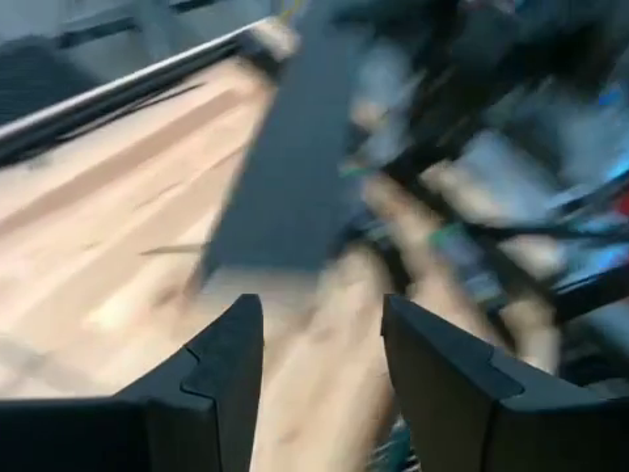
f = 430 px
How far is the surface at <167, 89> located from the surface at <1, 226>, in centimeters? 31.0 centimeters
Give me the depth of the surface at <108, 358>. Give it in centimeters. 38.0 centimeters
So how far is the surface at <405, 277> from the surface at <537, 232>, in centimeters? 31.8 centimeters
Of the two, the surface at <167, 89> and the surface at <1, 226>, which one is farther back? the surface at <167, 89>
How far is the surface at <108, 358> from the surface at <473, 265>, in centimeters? 61.0 centimeters
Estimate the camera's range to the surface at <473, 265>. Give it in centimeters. 76.3 centimeters
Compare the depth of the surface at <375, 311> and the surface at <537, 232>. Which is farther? the surface at <537, 232>
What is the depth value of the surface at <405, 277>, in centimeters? 64.4 centimeters
